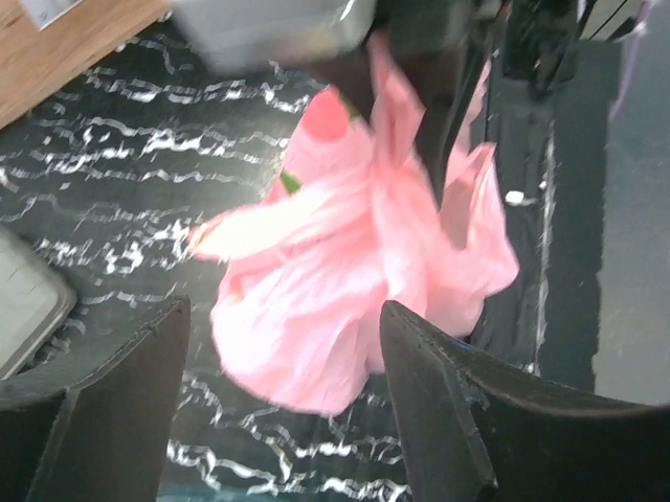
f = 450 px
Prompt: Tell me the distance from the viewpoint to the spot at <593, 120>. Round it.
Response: 49 centimeters

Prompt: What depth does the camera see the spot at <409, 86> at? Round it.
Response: 16 centimeters

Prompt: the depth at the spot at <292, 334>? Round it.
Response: 28 centimeters

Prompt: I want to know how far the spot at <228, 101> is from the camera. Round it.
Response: 49 centimeters

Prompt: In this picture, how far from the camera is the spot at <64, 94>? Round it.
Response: 49 centimeters

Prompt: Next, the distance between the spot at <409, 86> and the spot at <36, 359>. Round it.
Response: 47 centimeters

